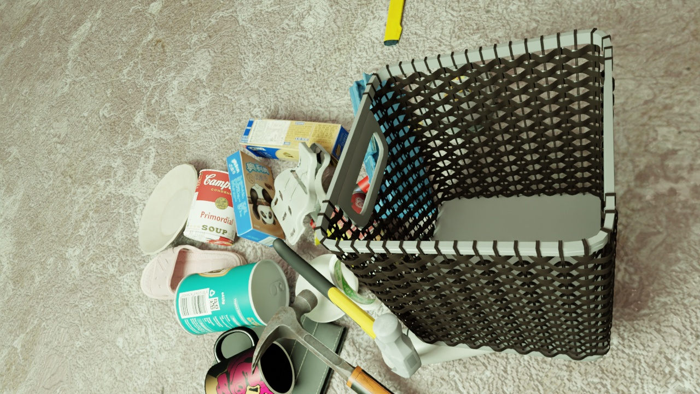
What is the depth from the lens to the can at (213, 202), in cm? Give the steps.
Opposite edges: (209, 168), (209, 243)
Actual span parallel to the image plane ≈ 13.2 cm
Span in pixels = 243 - 168 = 75 px
Focal length ≈ 500 px
Distance = focal length × actual span / span in pixels = 500 × 13.2 / 75 = 88.0 cm
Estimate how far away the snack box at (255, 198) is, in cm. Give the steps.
Opposite edges: (245, 153), (262, 244)
Actual span parallel to the image plane ≈ 15.7 cm
Span in pixels = √((262 - 245)² + (244 - 153)²) = 93 px
Distance = focal length × actual span / span in pixels = 500 × 15.7 / 93 = 84.4 cm
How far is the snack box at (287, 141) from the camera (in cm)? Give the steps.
Opposite edges: (241, 137), (344, 144)
Actual span parallel to the image plane ≈ 17.9 cm
Span in pixels = √((344 - 241)² + (144 - 137)²) = 103 px
Distance = focal length × actual span / span in pixels = 500 × 17.9 / 103 = 86.9 cm
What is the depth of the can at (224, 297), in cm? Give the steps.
Opposite edges: (174, 309), (289, 287)
Actual span parallel to the image plane ≈ 18.1 cm
Span in pixels = √((289 - 174)² + (309 - 287)²) = 117 px
Distance = focal length × actual span / span in pixels = 500 × 18.1 / 117 = 77.4 cm
